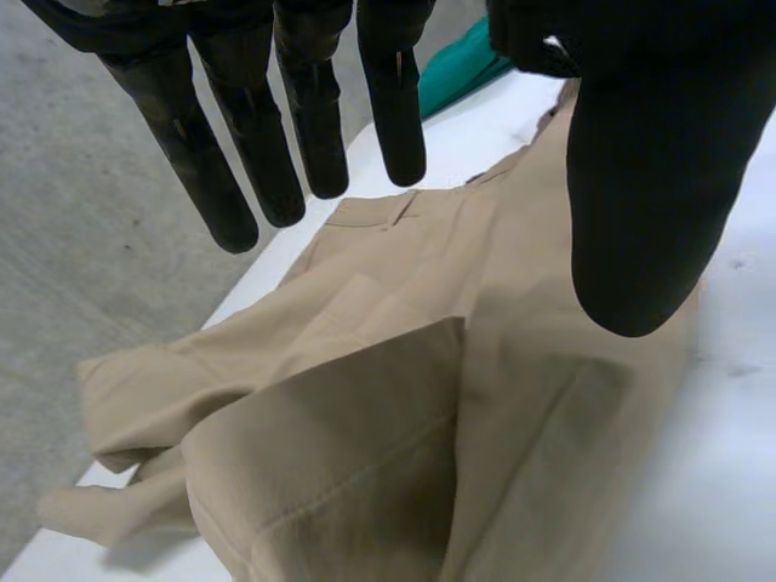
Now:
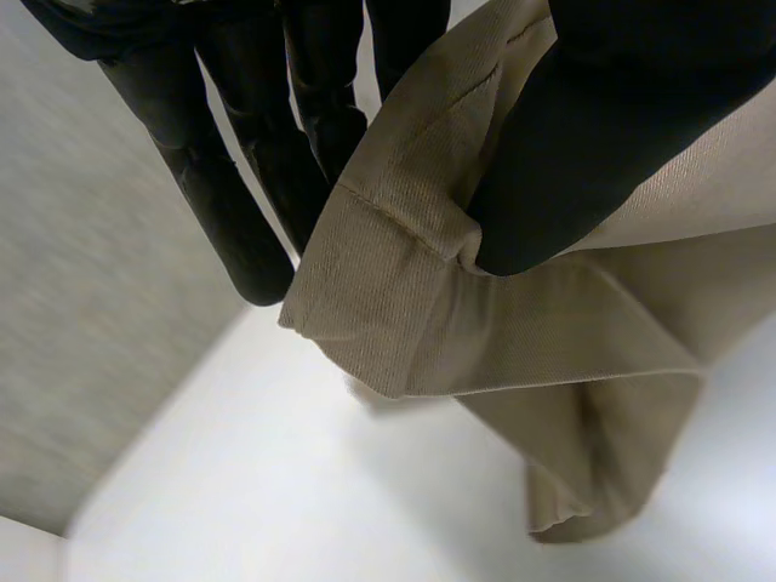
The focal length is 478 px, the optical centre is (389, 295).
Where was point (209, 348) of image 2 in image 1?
[23, 546]
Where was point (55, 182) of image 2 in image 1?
out of view
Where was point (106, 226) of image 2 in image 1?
out of view
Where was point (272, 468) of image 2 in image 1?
out of view
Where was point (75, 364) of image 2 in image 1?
out of view
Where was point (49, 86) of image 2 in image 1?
out of view
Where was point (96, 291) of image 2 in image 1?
out of view
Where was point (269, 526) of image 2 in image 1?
out of view
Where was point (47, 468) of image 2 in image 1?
out of view
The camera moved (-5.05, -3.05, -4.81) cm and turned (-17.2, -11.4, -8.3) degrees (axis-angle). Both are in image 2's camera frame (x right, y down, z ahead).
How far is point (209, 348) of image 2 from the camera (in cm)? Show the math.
Match in image 1: (23, 546)
Lens distortion: small
Corrected for the turn = (23, 546) rotated by (17.2, 11.4, 8.3) degrees = (161, 329)
Parallax in x = 161 − 209 = -48 px
Pixels from centre = 161 − 389 = -228 px
Depth = (focal length × move right − pixels from centre × move ahead) ÷ parallax = (478 × (-5.05) − (-228) × (-4.81)) ÷ (-48) = (-2413.9 − 1096.68) ÷ (-48) = -3510.58 ÷ (-48) = 73.1 cm
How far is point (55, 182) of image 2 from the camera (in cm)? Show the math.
Match in image 1: out of view, so can't triangulate
Depth ≈ 58.4 cm
